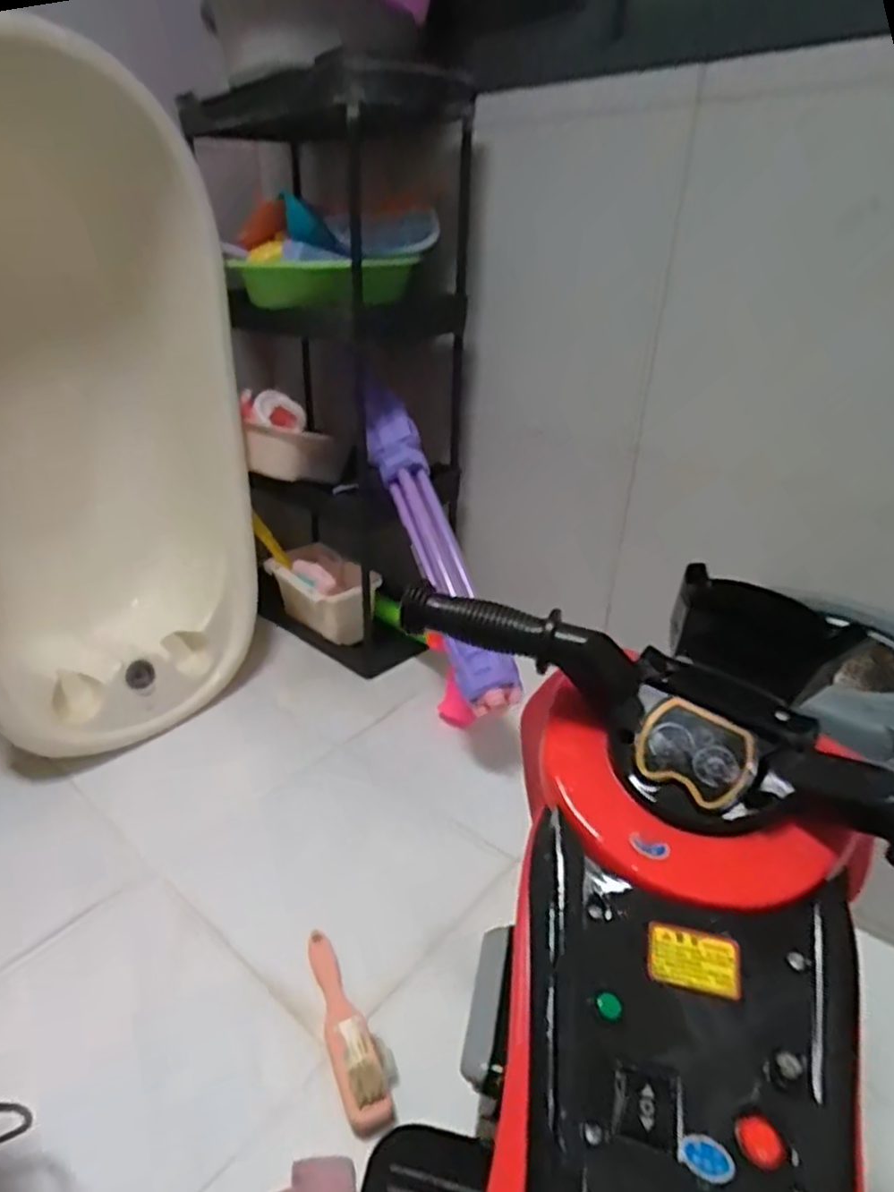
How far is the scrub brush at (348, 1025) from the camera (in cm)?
63.0
